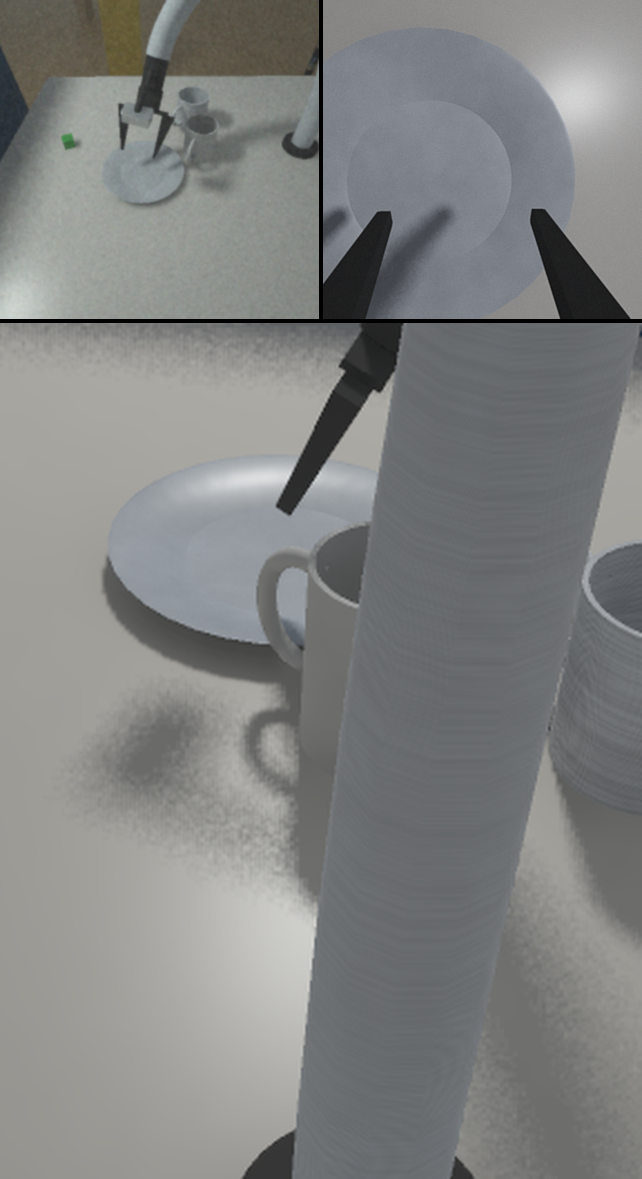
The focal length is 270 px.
Q: Please report the distance between the lens and the plate at pixel <425, 163>.
[A] 2 cm
[B] 18 cm
[C] 5 cm
[D] 9 cm
A: B
Q: Please report the distance between the lens and pixel <613, 52>.
[A] 46 cm
[B] 21 cm
A: B
Q: Please report the distance between the lens and pixel <426, 74>.
[A] 17 cm
[B] 29 cm
A: A
Q: Please report the distance between the lens and pixel <352, 185>.
[A] 18 cm
[B] 37 cm
A: A
Q: Please report the distance between the lens and pixel <529, 283>.
[A] 20 cm
[B] 94 cm
[C] 43 cm
[D] 9 cm
A: A
Q: Please report the distance between the lens and pixel <596, 224>.
[A] 22 cm
[B] 44 cm
A: A
Q: Let me know the depth of pixel <470, 36>.
[A] 17 cm
[B] 36 cm
A: A
